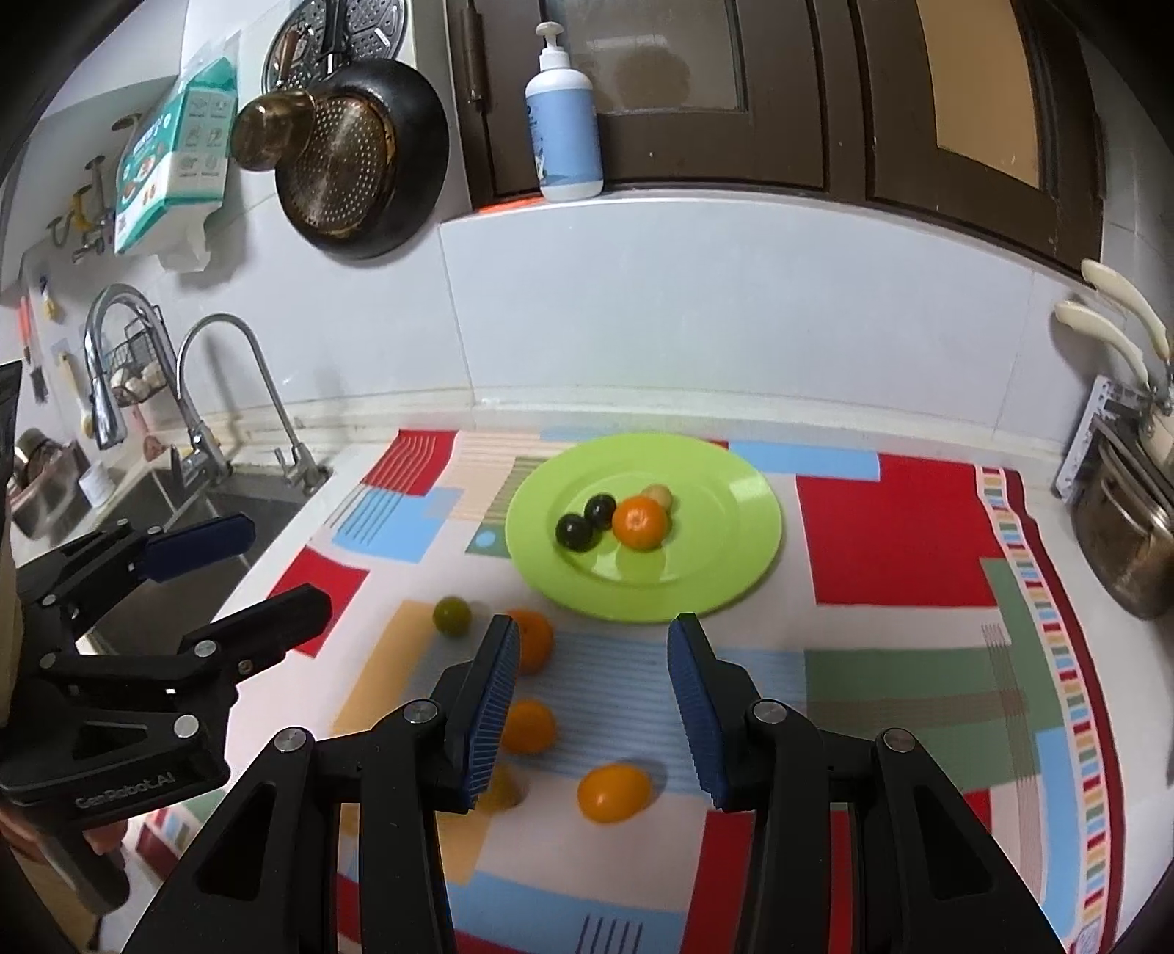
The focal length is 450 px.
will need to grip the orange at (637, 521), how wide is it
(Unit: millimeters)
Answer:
It's about 40mm across.
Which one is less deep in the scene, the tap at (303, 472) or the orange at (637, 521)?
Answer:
The orange is closest.
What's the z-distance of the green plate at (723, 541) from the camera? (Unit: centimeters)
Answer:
33.2cm from the camera.
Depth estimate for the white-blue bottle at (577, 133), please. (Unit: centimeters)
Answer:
28.6cm or so.
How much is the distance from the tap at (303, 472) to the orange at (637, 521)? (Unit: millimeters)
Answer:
Roughly 419mm.
